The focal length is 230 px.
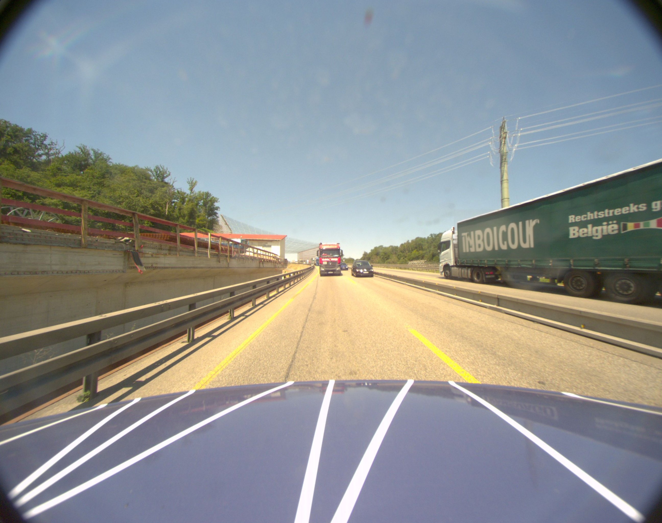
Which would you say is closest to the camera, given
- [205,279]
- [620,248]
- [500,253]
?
[620,248]

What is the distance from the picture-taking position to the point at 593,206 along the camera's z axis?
7.86 metres

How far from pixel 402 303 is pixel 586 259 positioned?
252 inches

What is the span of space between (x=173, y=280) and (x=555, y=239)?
737 inches

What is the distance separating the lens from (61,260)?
6.96 metres

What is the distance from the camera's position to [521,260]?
10808 millimetres

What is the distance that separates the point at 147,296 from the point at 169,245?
2.85 m

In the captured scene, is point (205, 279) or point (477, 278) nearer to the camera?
point (477, 278)

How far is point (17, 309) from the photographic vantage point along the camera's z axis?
674 cm

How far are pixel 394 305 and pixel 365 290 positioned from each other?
4.59 m

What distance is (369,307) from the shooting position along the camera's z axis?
8.50 meters

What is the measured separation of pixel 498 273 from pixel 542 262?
110 inches

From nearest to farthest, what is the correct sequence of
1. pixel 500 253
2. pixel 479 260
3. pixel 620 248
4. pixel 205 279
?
pixel 620 248
pixel 500 253
pixel 479 260
pixel 205 279

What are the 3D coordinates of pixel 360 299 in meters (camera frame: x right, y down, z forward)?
(1.25, 1.56, 10.16)

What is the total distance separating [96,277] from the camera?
26.3 ft

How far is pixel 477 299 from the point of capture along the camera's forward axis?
7587 millimetres

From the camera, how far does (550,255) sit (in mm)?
9393

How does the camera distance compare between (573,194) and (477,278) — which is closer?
(573,194)

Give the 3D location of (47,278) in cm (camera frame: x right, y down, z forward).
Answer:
(-812, 42, 662)

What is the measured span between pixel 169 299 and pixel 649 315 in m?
19.4

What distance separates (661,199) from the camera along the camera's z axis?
20.4ft

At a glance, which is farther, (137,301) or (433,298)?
(137,301)

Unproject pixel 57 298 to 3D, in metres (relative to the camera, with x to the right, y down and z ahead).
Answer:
(-9.13, 1.14, 7.72)
